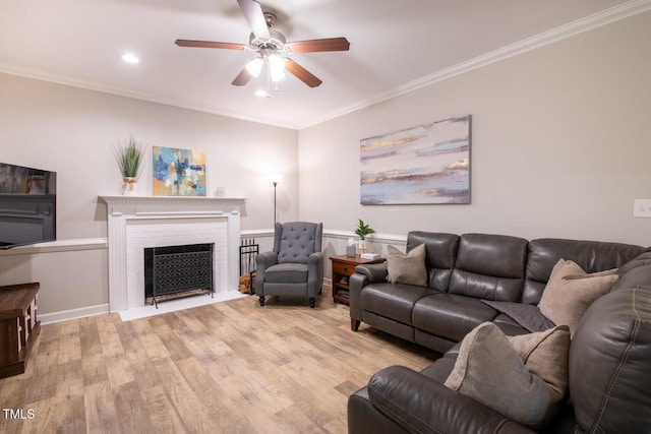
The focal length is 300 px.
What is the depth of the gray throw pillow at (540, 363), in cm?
97.3
